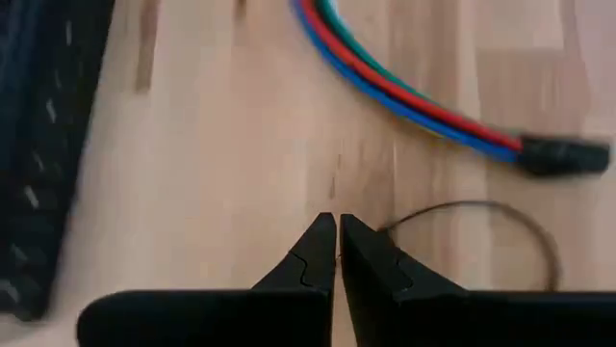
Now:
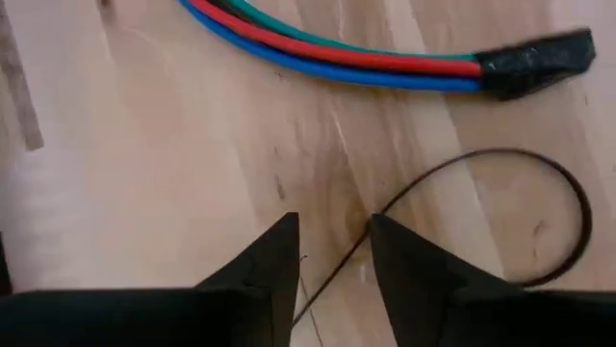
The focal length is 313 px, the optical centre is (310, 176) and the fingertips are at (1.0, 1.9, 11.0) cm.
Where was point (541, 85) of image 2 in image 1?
[562, 173]
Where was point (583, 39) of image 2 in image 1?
[604, 151]
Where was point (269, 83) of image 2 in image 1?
[350, 106]
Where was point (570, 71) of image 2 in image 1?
[588, 170]
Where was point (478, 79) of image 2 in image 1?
[517, 154]
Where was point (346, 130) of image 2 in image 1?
[400, 160]
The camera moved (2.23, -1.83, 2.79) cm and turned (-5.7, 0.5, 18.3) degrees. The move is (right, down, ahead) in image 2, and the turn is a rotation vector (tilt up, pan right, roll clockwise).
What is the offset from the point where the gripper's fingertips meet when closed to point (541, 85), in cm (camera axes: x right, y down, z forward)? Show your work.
Match in image 1: (562, 173)
Lens distortion: small
Corrected for the turn = (562, 173) rotated by (5.7, -0.5, -18.3) degrees = (543, 63)
Parallax in y = 63 - 85 = -22 px
Pixels from centre = 63 - 176 = -113 px
Depth = (focal length · move down - pixels from centre · move ahead) / parallax = (313 · (-1.83) - (-113) · 2.79) / (-22) = (-572.79 - (-315.27)) / (-22) = -257.52 / (-22) = 11.7 cm
Right of the camera ≈ 8.8 cm
Down from the camera ≈ -3.4 cm
Offset = (right, down, depth) - fingertips = (8.8, -3.4, 11.7) - (1.0, 1.9, 11.0) = (7.8, -5.3, 0.7) cm
If I closed now, would that point be between the fingertips? no
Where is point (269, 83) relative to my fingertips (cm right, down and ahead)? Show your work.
Match in image 1: (350, 106)
Lens distortion: small
Corrected for the turn = (350, 106) rotated by (5.7, -0.5, -18.3) degrees = (319, 64)
Parallax in x = 319 - 269 = 50 px
Pixels from centre = 319 - 310 = 9 px
Depth = (focal length · move right - pixels from centre · move ahead) / parallax = (313 · 2.23 - 9 · 2.79) / 50 = (697.99 - 25.11) / 50 = 672.88 / 50 = 13.5 cm
Right of the camera = (x - centre x) · depth / focal length = (269 - 310) · 13.5 / 313 = -1.8 cm
Down from the camera = (y - centre y) · depth / focal length = (83 - 176) · 13.5 / 313 = -4.0 cm
Offset = (right, down, depth) - fingertips = (-1.8, -4.0, 13.5) - (1.0, 1.9, 11.0) = (-2.8, -5.9, 2.5) cm
If I closed now, would that point be between the fingertips? no
